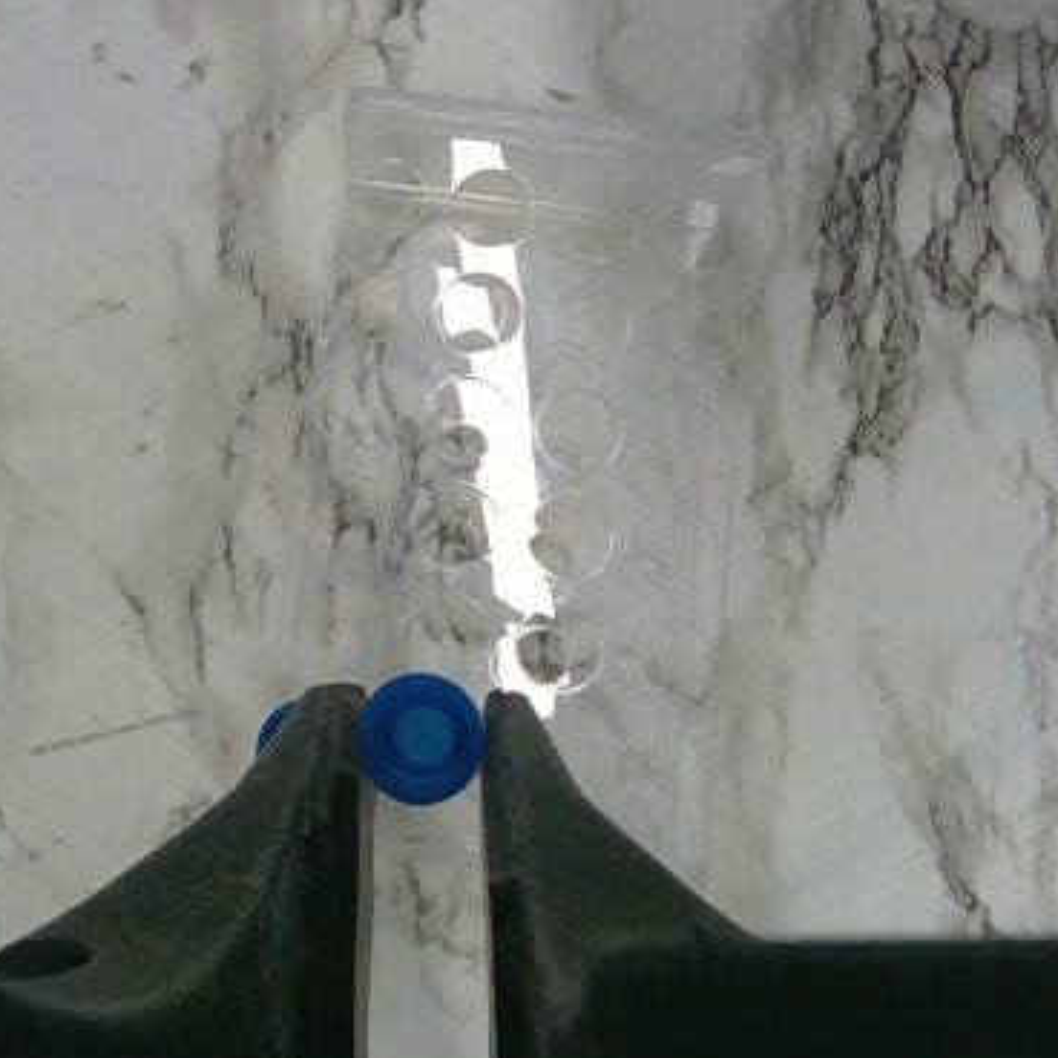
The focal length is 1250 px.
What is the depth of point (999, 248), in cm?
26.2
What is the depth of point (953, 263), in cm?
26.1
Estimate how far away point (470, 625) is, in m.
0.24
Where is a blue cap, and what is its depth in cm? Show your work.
Location: (418, 708)
Opposite edges: (422, 674), (422, 803)
Size in the image = 803 - 674 = 129 px
Actual size ≈ 1.4 cm
Distance = focal length × actual size / size in the image = 1250 × 1.4 / 129 = 13.6 cm
